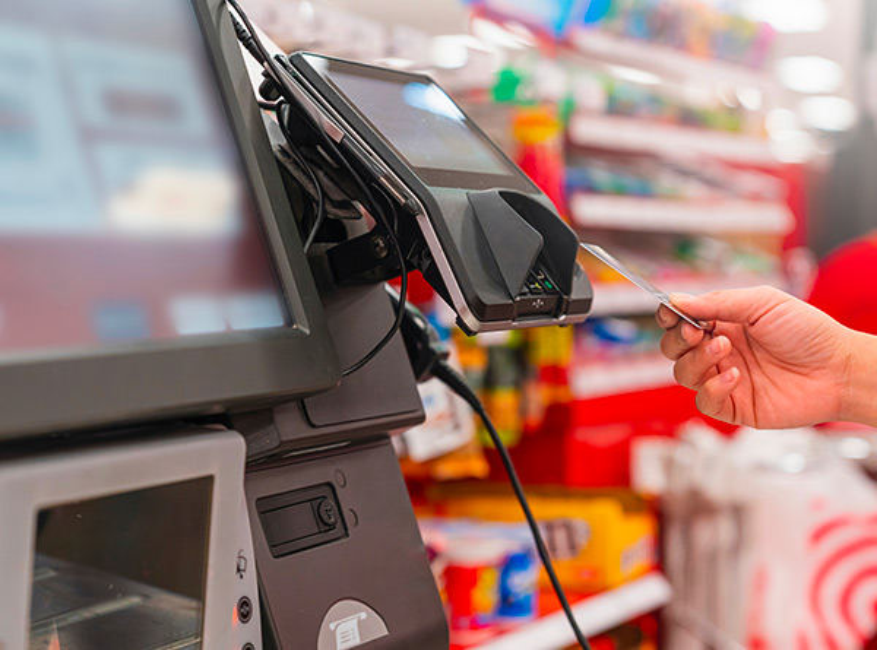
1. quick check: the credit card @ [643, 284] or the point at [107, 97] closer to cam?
Going with the point at [107, 97].
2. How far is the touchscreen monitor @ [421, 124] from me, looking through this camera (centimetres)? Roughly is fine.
The touchscreen monitor @ [421, 124] sits about 83 centimetres away.
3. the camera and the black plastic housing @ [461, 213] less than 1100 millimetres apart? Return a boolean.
true
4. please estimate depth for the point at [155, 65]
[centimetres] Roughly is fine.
The point at [155, 65] sits about 73 centimetres away.
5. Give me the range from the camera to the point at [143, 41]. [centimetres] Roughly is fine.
Its depth is about 73 centimetres.
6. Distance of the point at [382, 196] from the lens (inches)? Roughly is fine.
About 31 inches.
